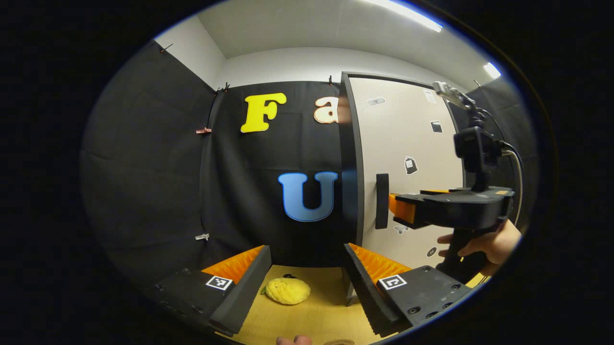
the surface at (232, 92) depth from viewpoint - 34.0 inches
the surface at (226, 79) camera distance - 35.4 inches
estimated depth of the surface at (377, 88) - 13.6 inches
